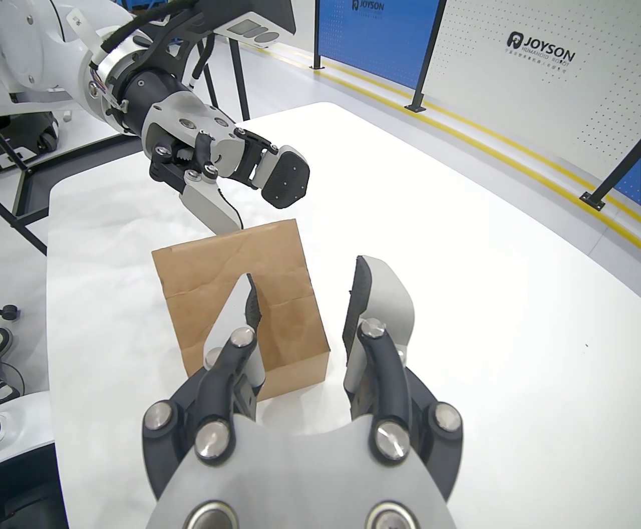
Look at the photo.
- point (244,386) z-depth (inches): 3.2
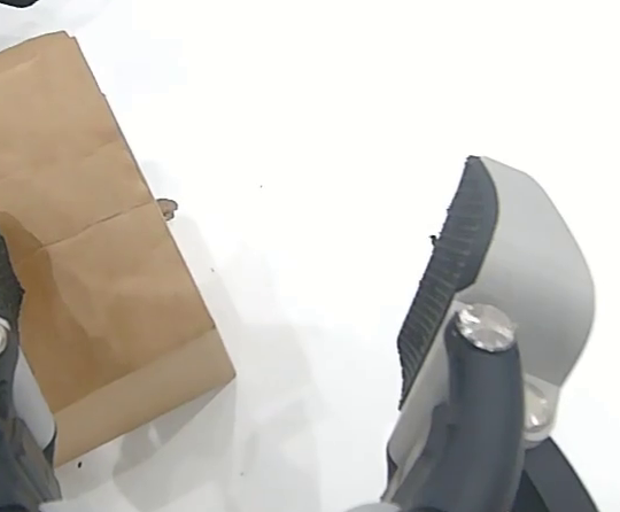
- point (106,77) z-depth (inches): 10.2
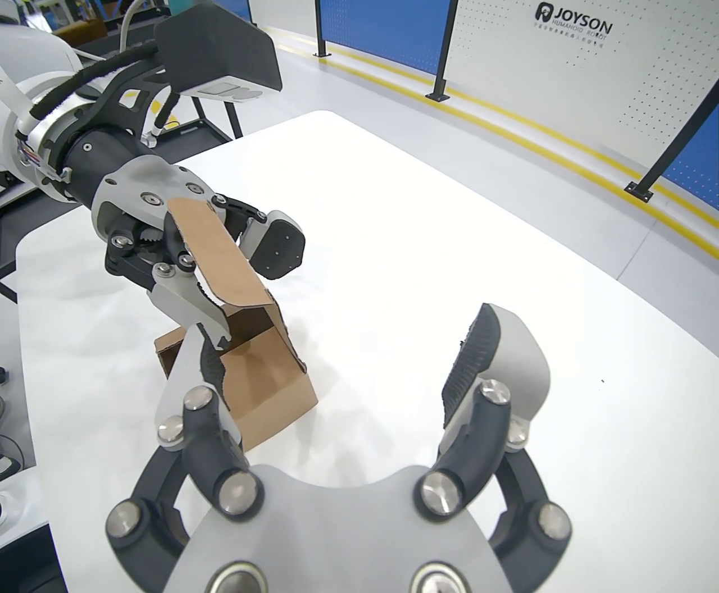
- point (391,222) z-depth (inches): 14.4
